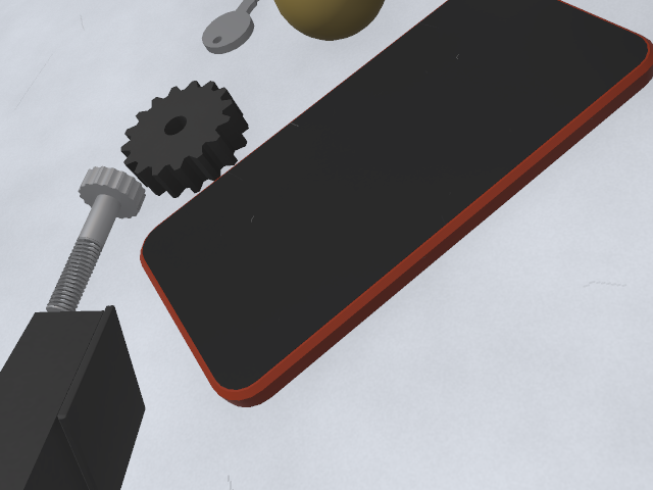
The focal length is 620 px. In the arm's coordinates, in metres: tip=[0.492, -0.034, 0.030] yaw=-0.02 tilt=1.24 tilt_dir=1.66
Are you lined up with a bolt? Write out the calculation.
Bolt: at (106, 204)
Spot straight below the gripper: (472, 447)
Error right in the picture ≈ -0.101 m
Error up in the picture ≈ 0.085 m
Picture right, in the arm's axes = (cos(yaw), sin(yaw)) = (cos(-0.02), sin(-0.02)) = (1.000, -0.020)
Picture up, in the arm's axes = (-sin(yaw), cos(yaw)) = (0.020, 1.000)
Move = error right · picture right + error up · picture up = -0.101 · (1.000, -0.020) + 0.085 · (0.020, 1.000) = (-0.099, 0.087) m
New position = tip + move = (0.492, -0.034) + (-0.099, 0.087) = (0.393, 0.053) m
Distance to move = √((-0.099)² + 0.087²) = 0.132 m
Lined up (within 0.02 m)? 0.132 ≥ 0.02, so no
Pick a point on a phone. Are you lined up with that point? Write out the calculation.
Phone: at (382, 182)
Spot straight below the gripper: (472, 447)
Error right in the picture ≈ -0.013 m
Error up in the picture ≈ 0.071 m
Picture right, in the arm's axes = (cos(yaw), sin(yaw)) = (cos(-0.02), sin(-0.02)) = (1.000, -0.020)
Picture up, in the arm's axes = (-sin(yaw), cos(yaw)) = (0.020, 1.000)
Move = error right · picture right + error up · picture up = -0.013 · (1.000, -0.020) + 0.071 · (0.020, 1.000) = (-0.012, 0.071) m
New position = tip + move = (0.492, -0.034) + (-0.012, 0.071) = (0.480, 0.037) m
Distance to move = √((-0.012)² + 0.071²) = 0.072 m
Lined up (within 0.02 m)? 0.072 ≥ 0.02, so no
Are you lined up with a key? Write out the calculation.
Key: at (230, 29)
Spot straight below the gripper: (472, 447)
Error right in the picture ≈ -0.070 m
Error up in the picture ≈ 0.170 m
Picture right, in the arm's axes = (cos(yaw), sin(yaw)) = (cos(-0.02), sin(-0.02)) = (1.000, -0.020)
Picture up, in the arm's axes = (-sin(yaw), cos(yaw)) = (0.020, 1.000)
Move = error right · picture right + error up · picture up = -0.070 · (1.000, -0.020) + 0.170 · (0.020, 1.000) = (-0.067, 0.171) m
New position = tip + move = (0.492, -0.034) + (-0.067, 0.171) = (0.425, 0.137) m
Distance to move = √((-0.067)² + 0.171²) = 0.184 m
Lined up (within 0.02 m)? 0.184 ≥ 0.02, so no
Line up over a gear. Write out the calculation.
Gear: at (189, 148)
Spot straight below the gripper: (472, 447)
Error right in the picture ≈ -0.073 m
Error up in the picture ≈ 0.100 m
Picture right, in the arm's axes = (cos(yaw), sin(yaw)) = (cos(-0.02), sin(-0.02)) = (1.000, -0.020)
Picture up, in the arm's axes = (-sin(yaw), cos(yaw)) = (0.020, 1.000)
Move = error right · picture right + error up · picture up = -0.073 · (1.000, -0.020) + 0.100 · (0.020, 1.000) = (-0.071, 0.101) m
New position = tip + move = (0.492, -0.034) + (-0.071, 0.101) = (0.421, 0.067) m
Distance to move = √((-0.071)² + 0.101²) = 0.123 m
Lined up before the move (within 0.02 m)? 0.123 ≥ 0.02, so no
